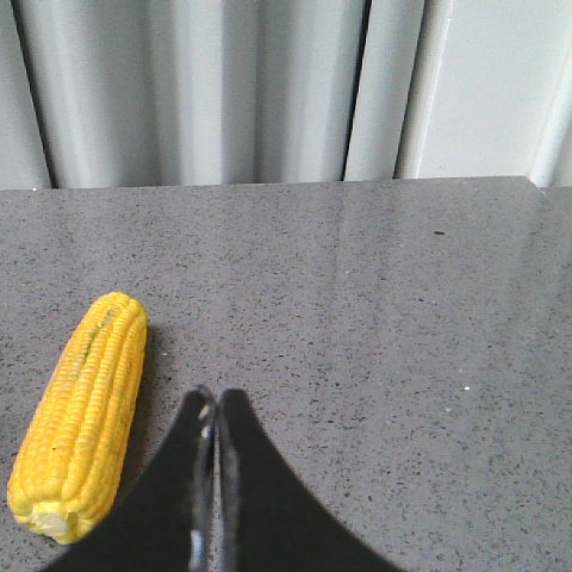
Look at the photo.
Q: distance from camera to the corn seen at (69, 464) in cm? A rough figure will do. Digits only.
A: 26
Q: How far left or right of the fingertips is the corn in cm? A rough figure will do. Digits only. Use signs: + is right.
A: -6
